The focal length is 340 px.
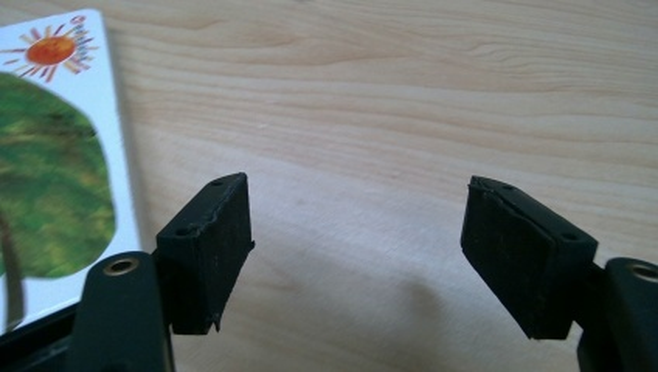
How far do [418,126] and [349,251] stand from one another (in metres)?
0.070

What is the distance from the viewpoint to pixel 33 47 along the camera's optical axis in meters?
0.166

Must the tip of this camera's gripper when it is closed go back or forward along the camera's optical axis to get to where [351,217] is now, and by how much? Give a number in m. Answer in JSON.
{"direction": "forward", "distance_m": 0.020}

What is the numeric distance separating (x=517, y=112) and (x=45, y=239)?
199 millimetres

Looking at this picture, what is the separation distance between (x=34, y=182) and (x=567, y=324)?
0.167 m

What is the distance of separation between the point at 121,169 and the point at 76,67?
7.2cm

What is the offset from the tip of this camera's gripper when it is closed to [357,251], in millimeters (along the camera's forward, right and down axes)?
(13, 2, 18)

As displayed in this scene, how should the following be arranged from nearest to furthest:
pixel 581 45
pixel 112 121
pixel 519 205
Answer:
pixel 519 205, pixel 112 121, pixel 581 45

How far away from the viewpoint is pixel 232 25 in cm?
19.6

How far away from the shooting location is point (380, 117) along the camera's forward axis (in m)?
0.160

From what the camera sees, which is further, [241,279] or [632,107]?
[632,107]

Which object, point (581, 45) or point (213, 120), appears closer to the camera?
point (213, 120)

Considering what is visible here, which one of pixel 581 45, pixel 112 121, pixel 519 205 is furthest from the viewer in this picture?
pixel 581 45

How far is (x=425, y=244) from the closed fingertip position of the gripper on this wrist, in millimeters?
35

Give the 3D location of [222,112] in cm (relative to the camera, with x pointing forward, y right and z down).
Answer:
(16.1, -5.1, -3.5)

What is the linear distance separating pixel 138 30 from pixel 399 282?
0.198 metres

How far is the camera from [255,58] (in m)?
0.181

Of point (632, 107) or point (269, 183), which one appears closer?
point (269, 183)

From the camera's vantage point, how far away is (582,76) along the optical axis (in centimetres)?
17.5

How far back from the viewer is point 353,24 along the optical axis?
0.197 m

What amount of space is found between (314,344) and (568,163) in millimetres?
131

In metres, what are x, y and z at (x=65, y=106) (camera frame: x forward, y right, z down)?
(0.145, -0.114, -0.035)

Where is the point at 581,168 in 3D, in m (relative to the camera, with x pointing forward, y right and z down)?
(0.145, 0.110, -0.008)

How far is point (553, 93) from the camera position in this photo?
0.553ft

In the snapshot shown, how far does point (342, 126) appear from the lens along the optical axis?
0.157 m

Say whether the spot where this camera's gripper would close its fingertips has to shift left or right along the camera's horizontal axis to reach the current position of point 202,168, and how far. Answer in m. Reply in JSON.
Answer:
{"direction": "left", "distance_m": 0.063}

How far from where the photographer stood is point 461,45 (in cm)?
18.8
